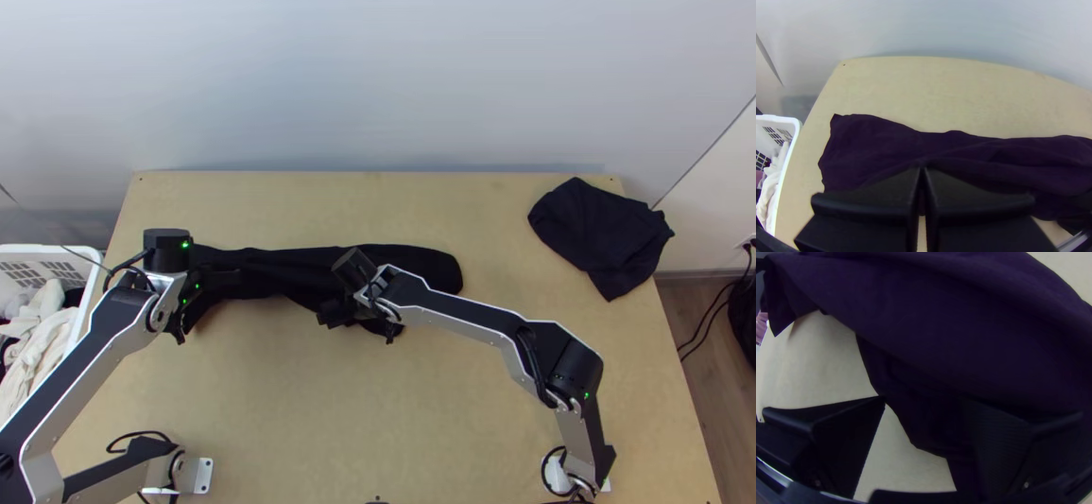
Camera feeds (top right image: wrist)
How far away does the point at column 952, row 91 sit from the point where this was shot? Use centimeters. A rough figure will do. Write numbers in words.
thirty-three centimetres

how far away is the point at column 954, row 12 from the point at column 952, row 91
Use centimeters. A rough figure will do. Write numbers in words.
twenty centimetres

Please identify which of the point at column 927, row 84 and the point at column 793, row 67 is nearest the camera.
the point at column 927, row 84

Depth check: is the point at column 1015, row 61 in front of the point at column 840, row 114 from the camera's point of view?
no

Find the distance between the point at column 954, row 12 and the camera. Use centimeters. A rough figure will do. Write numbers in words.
thirty-one centimetres

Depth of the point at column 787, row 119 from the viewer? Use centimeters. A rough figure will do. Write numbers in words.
thirty-one centimetres

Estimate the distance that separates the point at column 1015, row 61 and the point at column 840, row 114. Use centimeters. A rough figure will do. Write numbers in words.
forty-eight centimetres

